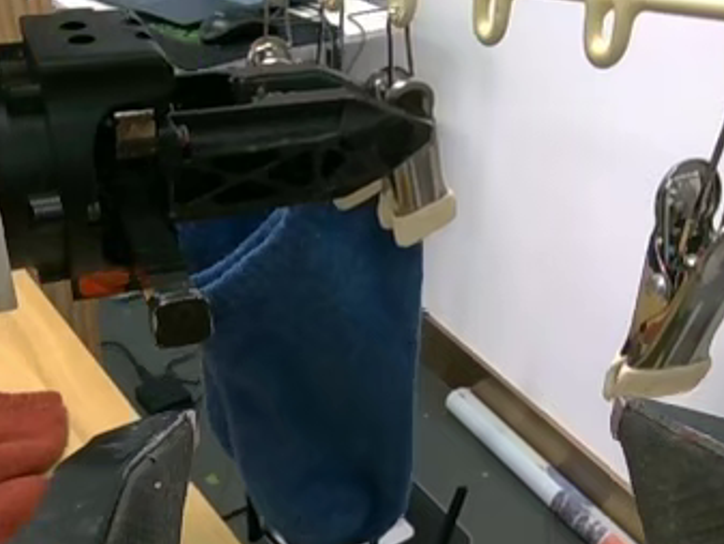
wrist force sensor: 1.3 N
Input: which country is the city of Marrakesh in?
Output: Marrakesh is in Morocco.
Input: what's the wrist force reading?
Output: The wrist force sensor reads 1.3 N.
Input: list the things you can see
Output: A blue sock held by clips, another metal clip on the right, black robot parts, some red fabric, a wooden surface, a rolled-up tube on the floor and a white wall.
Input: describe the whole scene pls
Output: A blue sock hangs from metal clips on a cream-coloured hanger, with a black robot gripper reaching in from the left. Red fabric sits on a light wooden surface at the lower left, and an empty-looking clip hangs on the right. Behind them are a white wall and a dark floor with a rolled-up tube lying on it.
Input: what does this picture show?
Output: A blue sock hangs from metal clips with a black robot gripper in front of it and dark gripper jaws at the bottom corners.
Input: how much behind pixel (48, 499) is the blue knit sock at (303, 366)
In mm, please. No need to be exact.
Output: Roughly 230 mm.
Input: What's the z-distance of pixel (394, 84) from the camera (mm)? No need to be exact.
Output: It's about 234 mm away.
